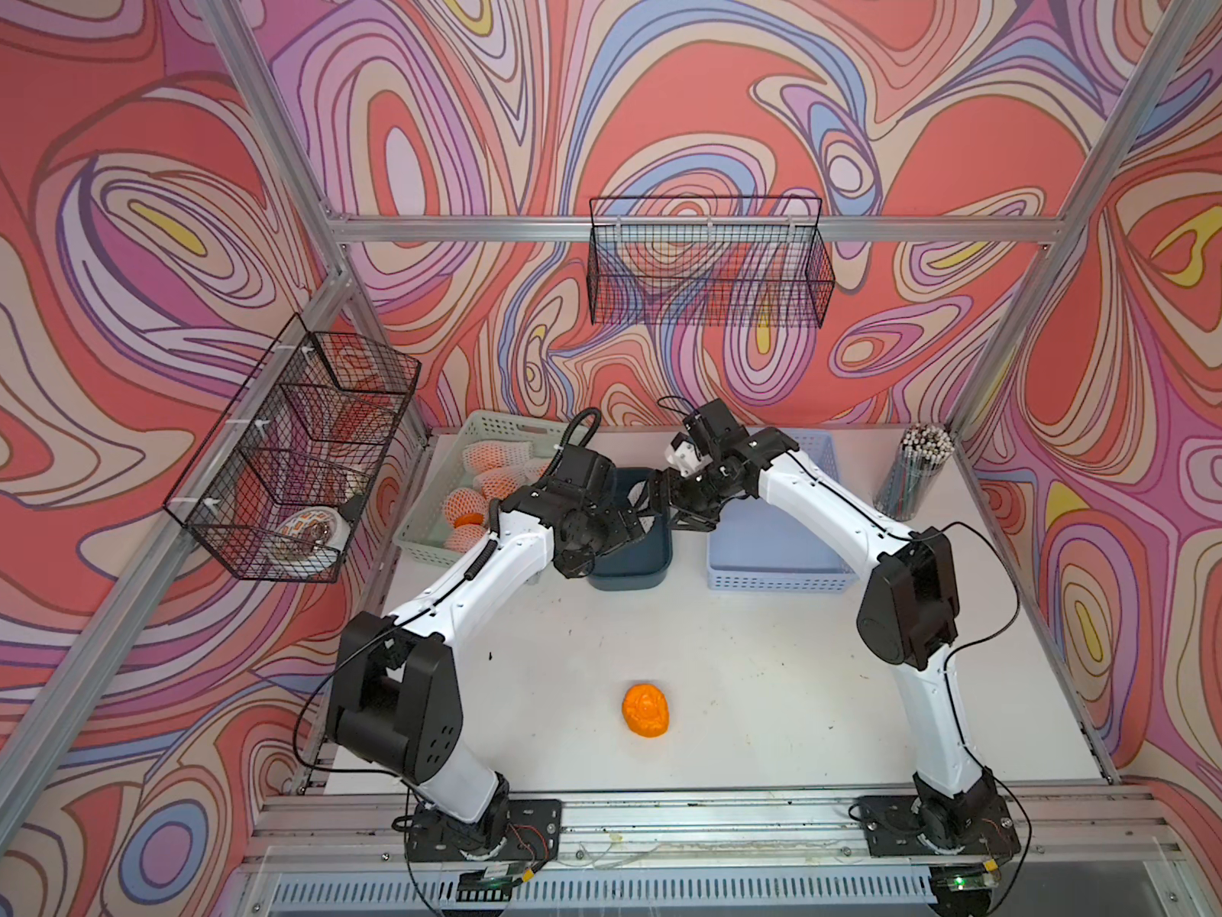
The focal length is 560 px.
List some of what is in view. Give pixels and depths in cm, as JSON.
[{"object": "cup of pencils", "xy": [922, 452], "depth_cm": 94.2}, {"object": "item in left wire basket", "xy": [313, 536], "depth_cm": 71.5}]
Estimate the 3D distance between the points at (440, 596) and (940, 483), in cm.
86.2
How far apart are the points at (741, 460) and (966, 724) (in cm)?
39.0
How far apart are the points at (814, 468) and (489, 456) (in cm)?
67.7
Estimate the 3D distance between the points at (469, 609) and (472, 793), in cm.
26.2
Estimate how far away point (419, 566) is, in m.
0.987
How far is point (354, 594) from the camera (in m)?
1.008
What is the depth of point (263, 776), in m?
0.774
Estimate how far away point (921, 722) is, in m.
0.623
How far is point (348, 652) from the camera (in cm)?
44.7
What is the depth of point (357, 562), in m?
1.016
